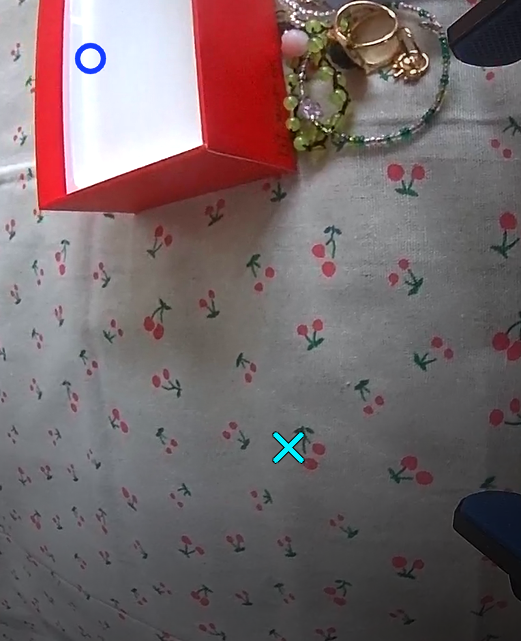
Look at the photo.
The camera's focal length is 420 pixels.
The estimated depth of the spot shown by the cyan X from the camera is 21 centimeters.
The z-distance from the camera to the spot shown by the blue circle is 20 centimeters.
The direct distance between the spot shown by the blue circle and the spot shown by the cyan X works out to 19 centimeters.
